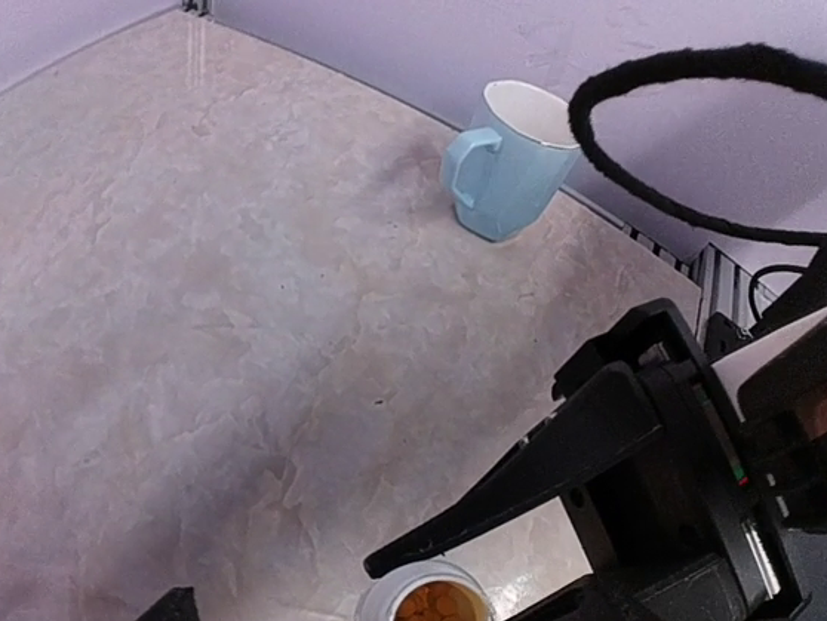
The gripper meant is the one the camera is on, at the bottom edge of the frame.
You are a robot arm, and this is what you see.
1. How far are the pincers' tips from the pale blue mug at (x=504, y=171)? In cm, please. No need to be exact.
Close to 31cm.
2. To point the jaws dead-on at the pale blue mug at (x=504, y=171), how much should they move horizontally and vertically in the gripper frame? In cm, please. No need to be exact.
It's 8cm right and 5cm up.
